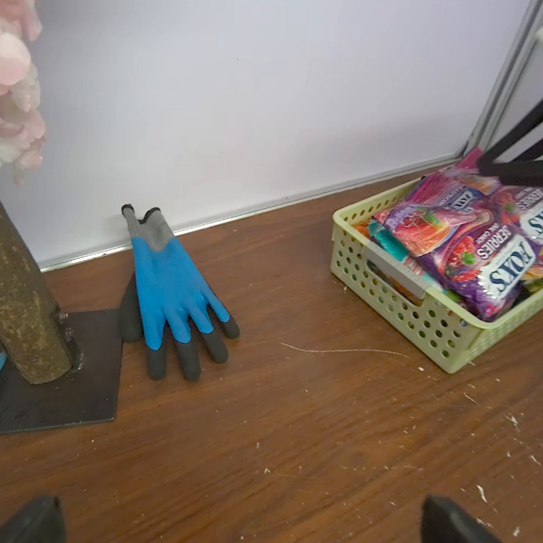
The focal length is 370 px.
From the jaws, how far left or right is the pale yellow-green basket at (436, 323)? Answer in metres. Number only. Count right as positive.
=> +0.207
How much further along its pointing direction must the tool tip go to reach the level of the pale yellow-green basket at (436, 323)? Answer in metres. Number only.
=> 0.269
